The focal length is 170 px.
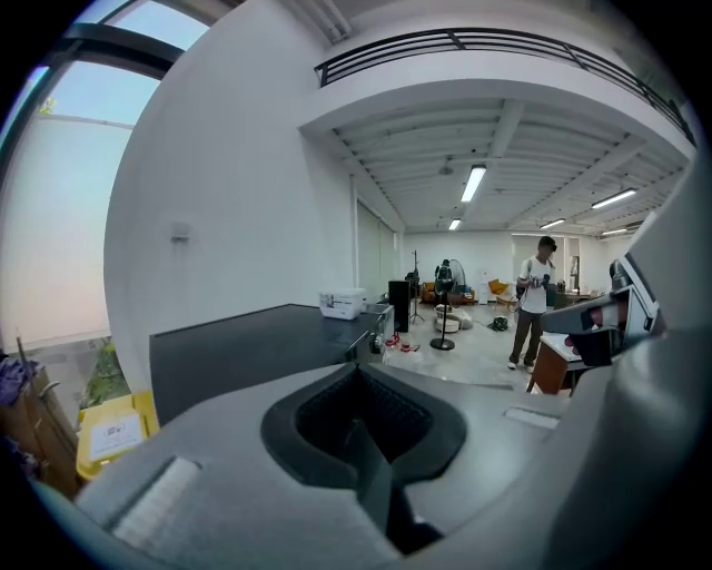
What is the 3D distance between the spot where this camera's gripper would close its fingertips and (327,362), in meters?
0.19

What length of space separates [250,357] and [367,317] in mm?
355

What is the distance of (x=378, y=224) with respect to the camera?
12.900ft

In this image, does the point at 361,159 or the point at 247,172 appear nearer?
the point at 247,172

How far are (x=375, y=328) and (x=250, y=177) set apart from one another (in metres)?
1.18

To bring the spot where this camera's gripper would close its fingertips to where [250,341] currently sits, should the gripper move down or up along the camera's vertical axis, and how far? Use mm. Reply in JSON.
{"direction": "down", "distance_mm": 85}

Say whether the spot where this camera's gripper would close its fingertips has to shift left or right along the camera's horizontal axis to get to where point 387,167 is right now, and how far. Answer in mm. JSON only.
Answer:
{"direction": "right", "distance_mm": 523}

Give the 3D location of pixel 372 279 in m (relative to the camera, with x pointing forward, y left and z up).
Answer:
(3.554, -0.384, 0.074)

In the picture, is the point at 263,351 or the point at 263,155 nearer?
the point at 263,351

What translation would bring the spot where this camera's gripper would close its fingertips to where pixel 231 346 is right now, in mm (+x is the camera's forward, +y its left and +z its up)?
(208, 283, -90)

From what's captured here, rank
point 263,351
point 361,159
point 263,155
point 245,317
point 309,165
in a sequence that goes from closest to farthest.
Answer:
point 263,351
point 245,317
point 263,155
point 309,165
point 361,159

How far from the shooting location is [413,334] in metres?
3.12

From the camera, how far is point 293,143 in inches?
46.00

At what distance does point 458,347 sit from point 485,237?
166.21 inches

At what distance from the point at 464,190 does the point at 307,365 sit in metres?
3.14

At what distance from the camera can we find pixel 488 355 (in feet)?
6.60

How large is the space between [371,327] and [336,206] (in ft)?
5.87

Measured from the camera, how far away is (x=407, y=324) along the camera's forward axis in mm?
3244

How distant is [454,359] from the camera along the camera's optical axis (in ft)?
6.84

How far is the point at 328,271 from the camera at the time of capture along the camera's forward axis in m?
1.78

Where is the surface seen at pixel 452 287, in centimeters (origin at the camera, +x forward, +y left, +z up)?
(235.2, -149.5, -6.6)

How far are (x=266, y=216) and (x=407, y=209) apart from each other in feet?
13.45

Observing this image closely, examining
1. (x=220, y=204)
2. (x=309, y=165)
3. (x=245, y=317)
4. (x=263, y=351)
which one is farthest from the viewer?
(x=309, y=165)

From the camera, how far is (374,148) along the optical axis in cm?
187.9

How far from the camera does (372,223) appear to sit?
139.19 inches

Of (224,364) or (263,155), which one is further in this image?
(263,155)

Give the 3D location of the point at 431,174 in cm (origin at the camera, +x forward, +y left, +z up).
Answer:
(239.3, -129.2, 183.6)
